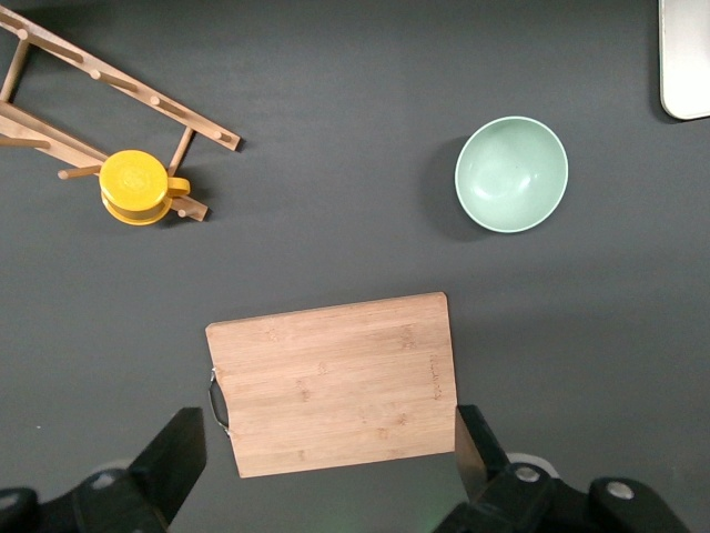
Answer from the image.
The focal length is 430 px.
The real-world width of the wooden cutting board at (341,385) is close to 32.6cm.
